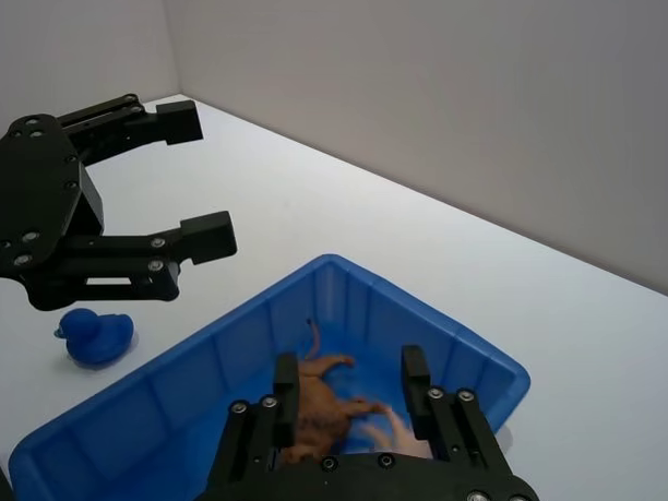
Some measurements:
Distance from camera: which is greater, the spot at (452, 338) or the spot at (23, 45)? The spot at (23, 45).
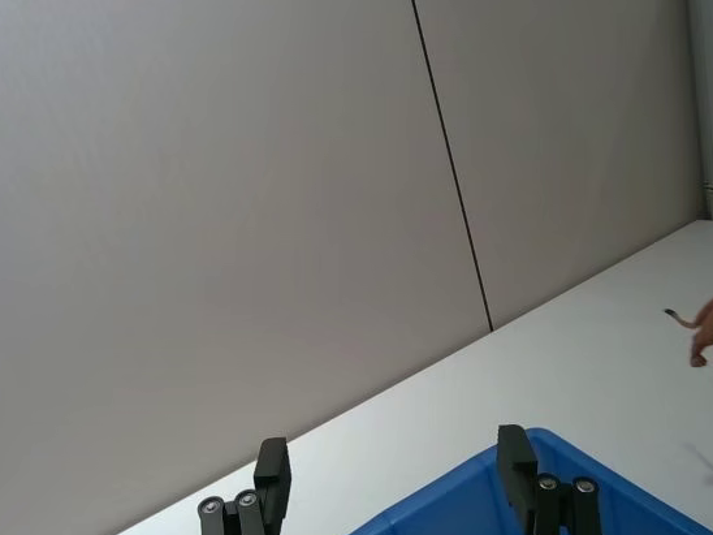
Distance from camera: which is greater, the spot at (1, 124) or the spot at (635, 314)? The spot at (635, 314).
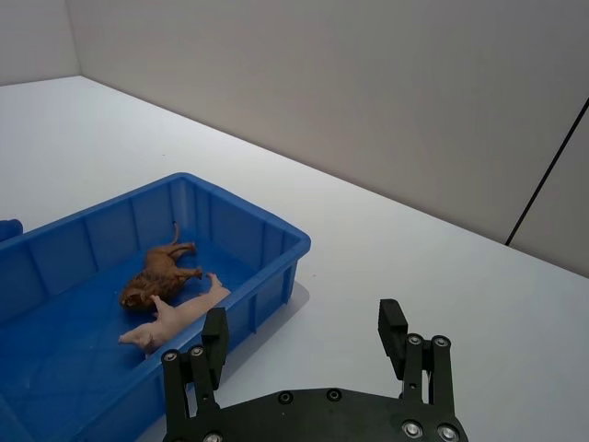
Distance from camera: which is greater, the spot at (133, 354) or the spot at (400, 249)? The spot at (400, 249).
